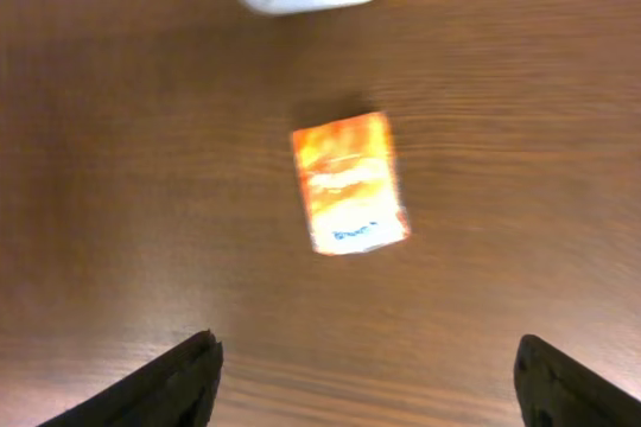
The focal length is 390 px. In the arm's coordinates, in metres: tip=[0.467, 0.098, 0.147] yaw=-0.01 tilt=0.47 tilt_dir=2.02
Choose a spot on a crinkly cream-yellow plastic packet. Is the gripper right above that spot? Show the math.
Crinkly cream-yellow plastic packet: pixel (343, 148)
Spot straight below the gripper: (418, 265)
Error right in the image ≈ -0.041 m
Error up in the image ≈ 0.070 m
Image right, in the arm's axes = (cos(yaw), sin(yaw)) = (cos(-0.01), sin(-0.01)) = (1.000, -0.010)
Image up, in the arm's axes = (-sin(yaw), cos(yaw)) = (0.010, 1.000)
Move = error right * image right + error up * image up = -0.041 * (1.000, -0.010) + 0.070 * (0.010, 1.000) = (-0.040, 0.070) m
New position = tip + move = (0.467, 0.098) + (-0.040, 0.070) = (0.427, 0.168) m
Distance to move = sqrt((-0.040)^2 + 0.070^2) = 0.081 m
Lined up (within 0.02 m)? 0.081 >= 0.02, so no
